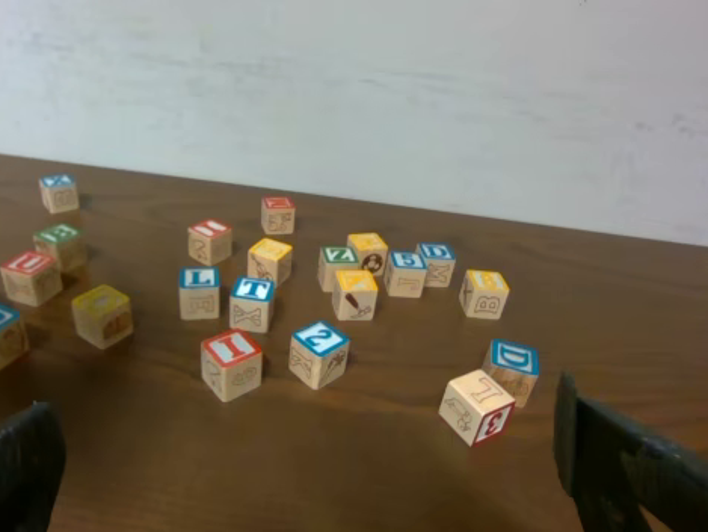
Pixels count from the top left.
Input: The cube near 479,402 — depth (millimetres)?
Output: Approximately 298 millimetres.
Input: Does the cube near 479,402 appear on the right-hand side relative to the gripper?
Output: Yes.
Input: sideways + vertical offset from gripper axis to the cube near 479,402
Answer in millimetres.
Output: Right 105 millimetres; down 126 millimetres.
